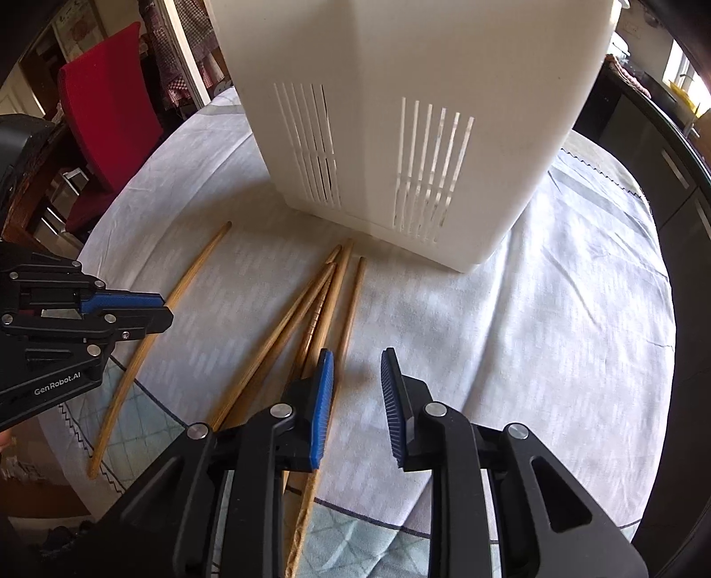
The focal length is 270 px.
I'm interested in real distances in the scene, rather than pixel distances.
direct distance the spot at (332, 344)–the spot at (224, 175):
17 centimetres
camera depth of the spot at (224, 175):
20 centimetres
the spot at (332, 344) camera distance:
14 centimetres
